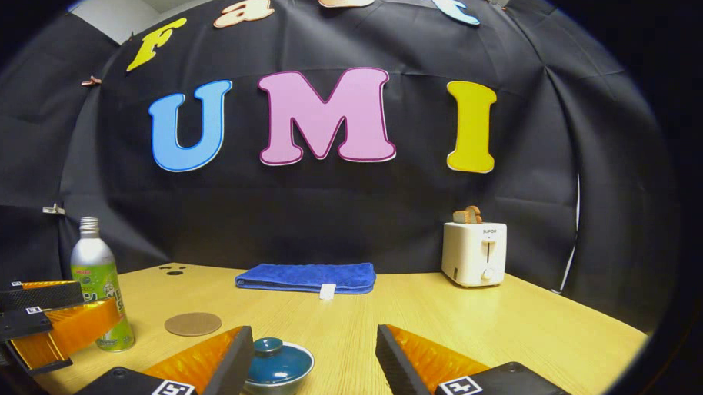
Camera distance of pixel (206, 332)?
I'd say 267 millimeters.
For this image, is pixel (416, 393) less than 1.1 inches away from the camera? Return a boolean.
False
